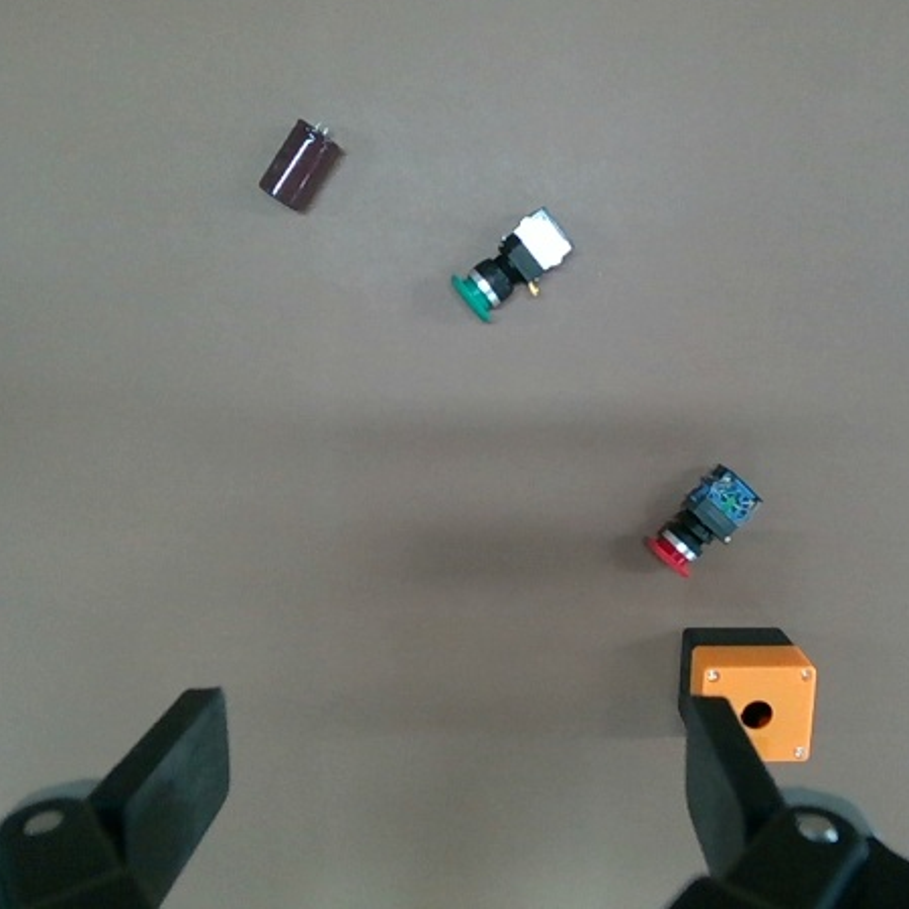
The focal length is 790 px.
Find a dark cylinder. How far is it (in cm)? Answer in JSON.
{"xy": [300, 162], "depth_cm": 49.7}
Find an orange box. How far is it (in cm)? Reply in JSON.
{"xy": [752, 691], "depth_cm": 52.8}
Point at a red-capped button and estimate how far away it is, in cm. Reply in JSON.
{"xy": [703, 523], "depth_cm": 54.8}
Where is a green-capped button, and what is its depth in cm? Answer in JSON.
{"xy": [513, 270], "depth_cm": 51.3}
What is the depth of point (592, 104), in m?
0.515
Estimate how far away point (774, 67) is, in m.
0.513
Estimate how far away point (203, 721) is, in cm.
13.8
